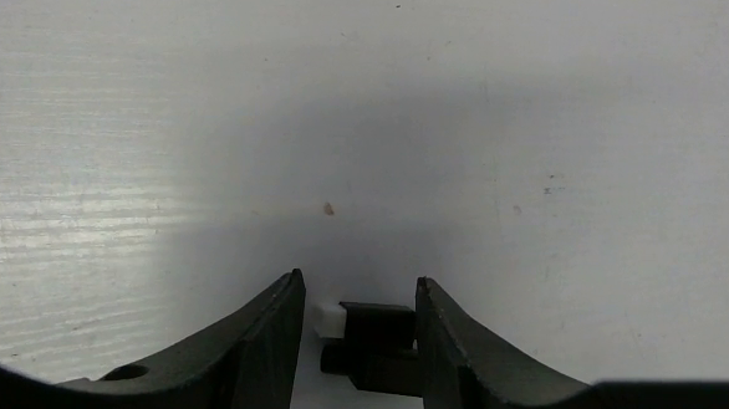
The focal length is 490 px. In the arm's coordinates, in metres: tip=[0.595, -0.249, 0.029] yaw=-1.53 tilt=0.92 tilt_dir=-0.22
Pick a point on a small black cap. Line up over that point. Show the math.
Small black cap: pixel (377, 351)
Spot straight below the gripper: (352, 283)
Offset right in the picture ≈ 0.005 m
Offset up in the picture ≈ -0.019 m
Picture right, in the arm's axes = (cos(yaw), sin(yaw)) = (cos(-1.53), sin(-1.53)) = (0.041, -0.999)
Picture up, in the arm's axes = (-sin(yaw), cos(yaw)) = (0.999, 0.041)
Move = offset right × picture right + offset up × picture up = 0.005 × (0.041, -0.999) + (-0.019) × (0.999, 0.041) = (-0.019, -0.006) m
New position = tip + move = (0.595, -0.249) + (-0.019, -0.006) = (0.576, -0.255) m
Distance to move = √((-0.019)² + (-0.006)²) = 0.01992 m
Lined up already (within 0.02 m)? 0.01992 < 0.02, so yes
